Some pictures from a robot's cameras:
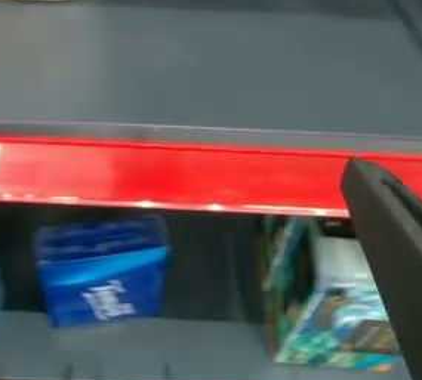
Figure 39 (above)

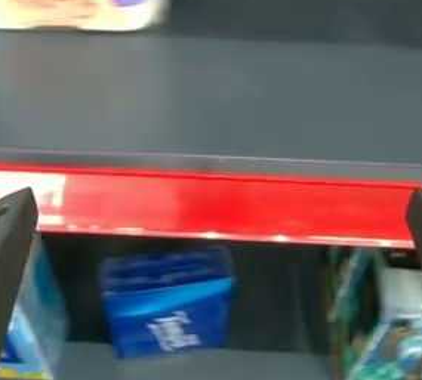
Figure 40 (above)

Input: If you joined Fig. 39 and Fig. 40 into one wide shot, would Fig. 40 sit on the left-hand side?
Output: yes
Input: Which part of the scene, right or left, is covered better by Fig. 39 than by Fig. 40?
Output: right
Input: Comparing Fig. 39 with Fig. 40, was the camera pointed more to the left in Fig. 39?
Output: no
